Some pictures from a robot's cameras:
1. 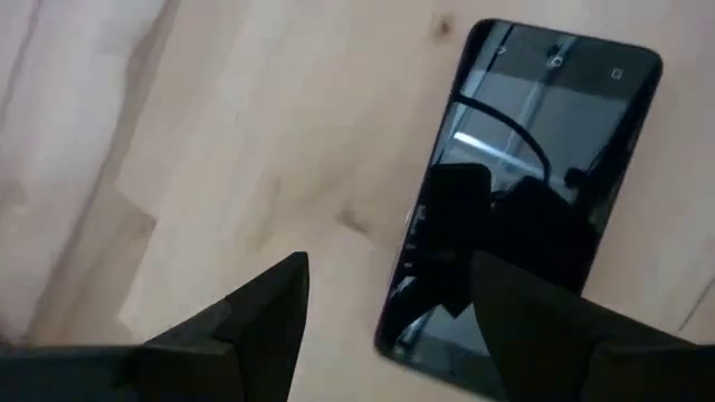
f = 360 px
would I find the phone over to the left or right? right
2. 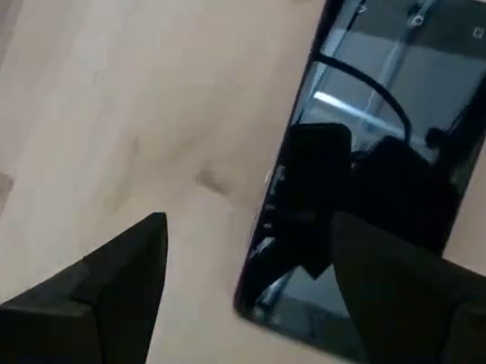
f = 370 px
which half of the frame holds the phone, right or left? right
